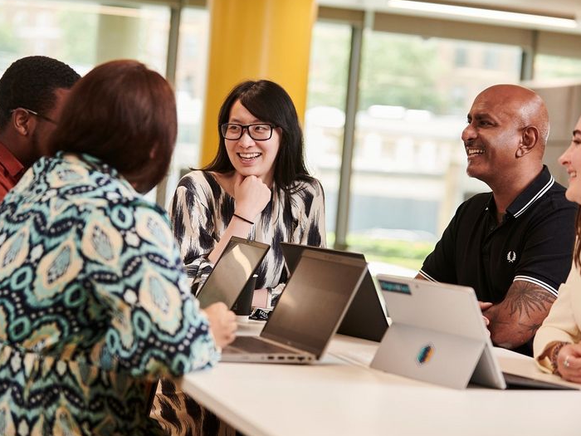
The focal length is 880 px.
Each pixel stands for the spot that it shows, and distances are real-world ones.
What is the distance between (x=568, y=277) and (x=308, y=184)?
4.31 feet

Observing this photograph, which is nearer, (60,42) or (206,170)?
(206,170)

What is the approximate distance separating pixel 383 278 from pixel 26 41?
751cm

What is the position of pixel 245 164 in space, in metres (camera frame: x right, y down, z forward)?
(-0.18, -0.21, 3.40)

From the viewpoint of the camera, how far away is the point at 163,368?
1.70 metres

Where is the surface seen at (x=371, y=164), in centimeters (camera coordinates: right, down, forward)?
(87, -58, 947)

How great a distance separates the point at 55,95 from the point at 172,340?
1.32m

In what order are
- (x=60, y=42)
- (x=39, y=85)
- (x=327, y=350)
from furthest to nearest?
1. (x=60, y=42)
2. (x=39, y=85)
3. (x=327, y=350)

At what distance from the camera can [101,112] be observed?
182 cm

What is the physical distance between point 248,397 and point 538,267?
1669 mm

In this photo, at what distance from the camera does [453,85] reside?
9.60 m

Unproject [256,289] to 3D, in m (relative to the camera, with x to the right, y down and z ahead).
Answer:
(-0.12, 0.26, 3.18)

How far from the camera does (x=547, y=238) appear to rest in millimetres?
3109

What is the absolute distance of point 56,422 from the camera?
5.63 feet

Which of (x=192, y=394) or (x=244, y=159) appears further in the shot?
(x=244, y=159)

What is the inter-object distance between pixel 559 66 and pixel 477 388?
27.9ft

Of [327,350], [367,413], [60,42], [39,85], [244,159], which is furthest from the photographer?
[60,42]

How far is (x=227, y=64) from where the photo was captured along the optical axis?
22.2ft

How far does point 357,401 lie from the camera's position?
173 cm

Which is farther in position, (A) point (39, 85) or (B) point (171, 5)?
(B) point (171, 5)

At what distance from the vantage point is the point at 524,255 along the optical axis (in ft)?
10.3

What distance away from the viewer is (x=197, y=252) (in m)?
3.19

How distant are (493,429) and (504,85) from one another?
2.19 metres
